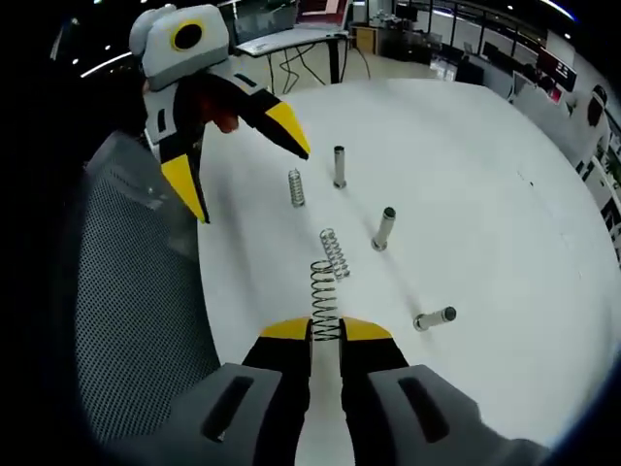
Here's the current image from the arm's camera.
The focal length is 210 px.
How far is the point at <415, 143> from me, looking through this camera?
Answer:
30.4cm
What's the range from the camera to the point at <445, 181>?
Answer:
25.5cm
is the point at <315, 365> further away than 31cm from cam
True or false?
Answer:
false
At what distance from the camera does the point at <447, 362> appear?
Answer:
14.0cm
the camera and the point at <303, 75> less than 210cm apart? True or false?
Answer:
true
